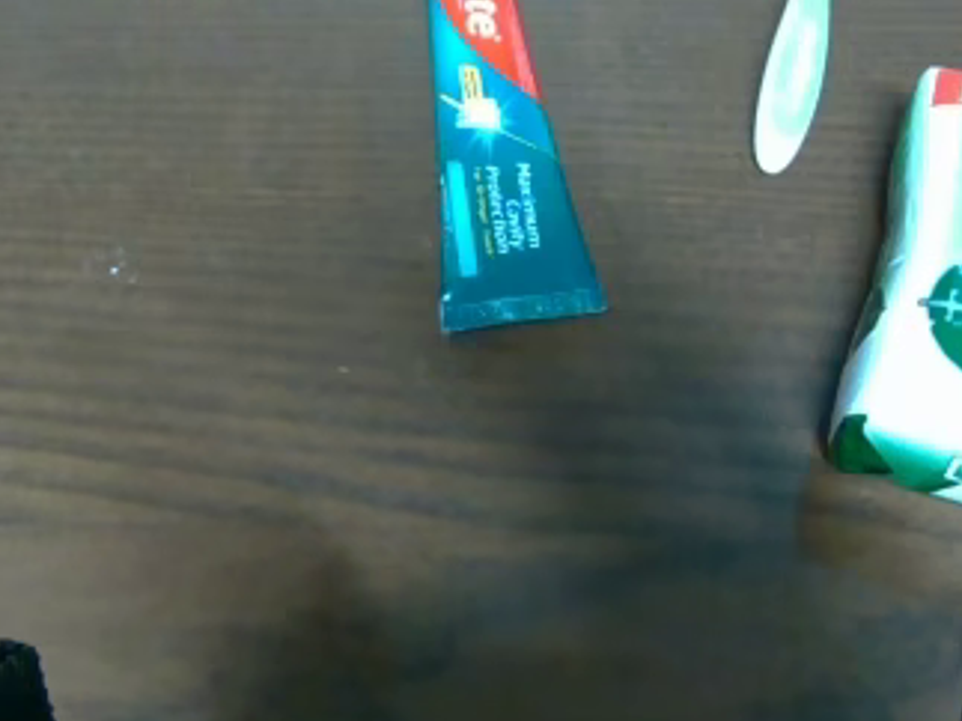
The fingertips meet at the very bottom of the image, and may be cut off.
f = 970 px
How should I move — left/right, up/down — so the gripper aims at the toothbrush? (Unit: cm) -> right: 7.4cm and up: 3.3cm
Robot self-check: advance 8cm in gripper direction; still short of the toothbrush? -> yes
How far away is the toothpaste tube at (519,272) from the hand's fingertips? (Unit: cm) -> 11.8cm
